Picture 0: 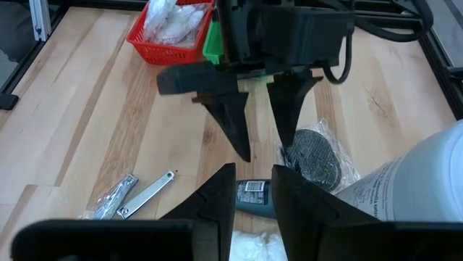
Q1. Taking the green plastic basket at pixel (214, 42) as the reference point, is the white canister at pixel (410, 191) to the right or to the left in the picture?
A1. right

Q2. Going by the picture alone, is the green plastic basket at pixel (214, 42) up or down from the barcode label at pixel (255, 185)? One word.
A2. up

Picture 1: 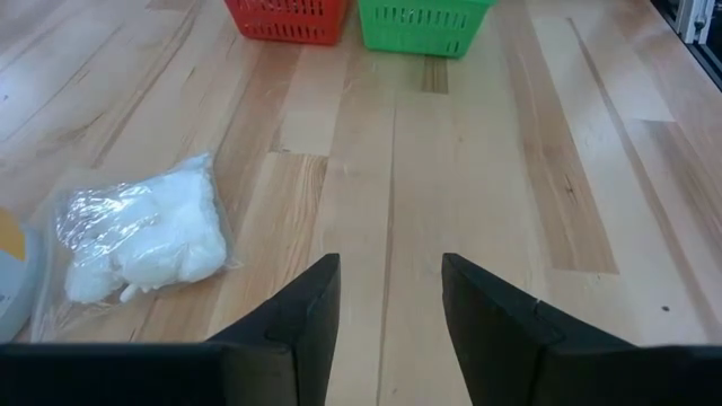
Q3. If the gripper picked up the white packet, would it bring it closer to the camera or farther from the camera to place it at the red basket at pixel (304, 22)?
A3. farther

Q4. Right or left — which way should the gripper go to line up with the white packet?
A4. left

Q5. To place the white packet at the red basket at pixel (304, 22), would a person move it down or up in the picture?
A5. up

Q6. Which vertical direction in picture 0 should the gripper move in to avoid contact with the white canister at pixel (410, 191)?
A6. up

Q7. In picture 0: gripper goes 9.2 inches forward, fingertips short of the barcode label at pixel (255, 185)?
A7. no

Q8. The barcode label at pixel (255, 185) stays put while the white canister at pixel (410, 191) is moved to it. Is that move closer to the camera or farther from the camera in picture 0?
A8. farther

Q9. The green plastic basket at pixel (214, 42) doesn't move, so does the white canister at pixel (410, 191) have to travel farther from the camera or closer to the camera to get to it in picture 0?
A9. farther

